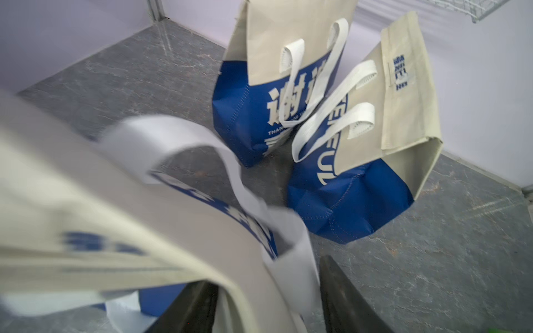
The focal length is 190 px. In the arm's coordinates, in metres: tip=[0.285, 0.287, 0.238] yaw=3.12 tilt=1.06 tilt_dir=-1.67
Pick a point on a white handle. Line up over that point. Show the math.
White handle: pixel (358, 118)
Where the gripper would land: (248, 287)
Offset right in the picture ≈ 0.086 m
Offset up in the picture ≈ 0.121 m
Picture right, in the arm's axes = (cos(yaw), sin(yaw)) = (cos(3.12), sin(3.12)) = (-1.000, 0.022)
Picture up, in the arm's axes = (-sin(yaw), cos(yaw)) = (-0.022, -1.000)
Move = offset right * picture right + offset up * picture up = 0.086 * (-1.000, 0.022) + 0.121 * (-0.022, -1.000) = (-0.089, -0.119) m
Target = tip + move = (0.285, 0.287) + (-0.089, -0.119) = (0.196, 0.168) m
Length of the move = sqrt((-0.089)^2 + (-0.119)^2) = 0.149 m
Lined up before the move (within 0.02 m)? 0.149 >= 0.02, so no
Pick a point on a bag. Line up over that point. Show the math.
Bag: pixel (330, 190)
Where the gripper would land: (248, 287)
Offset right in the picture ≈ 0.092 m
Offset up in the picture ≈ 0.094 m
Picture right, in the arm's axes = (cos(yaw), sin(yaw)) = (cos(3.12), sin(3.12)) = (-1.000, 0.022)
Picture up, in the arm's axes = (-sin(yaw), cos(yaw)) = (-0.022, -1.000)
Move = offset right * picture right + offset up * picture up = 0.092 * (-1.000, 0.022) + 0.094 * (-0.022, -1.000) = (-0.094, -0.092) m
Target = tip + move = (0.285, 0.287) + (-0.094, -0.092) = (0.191, 0.195) m
Length of the move = sqrt((-0.094)^2 + (-0.092)^2) = 0.132 m
Lined up before the move (within 0.02 m)? 0.132 >= 0.02, so no
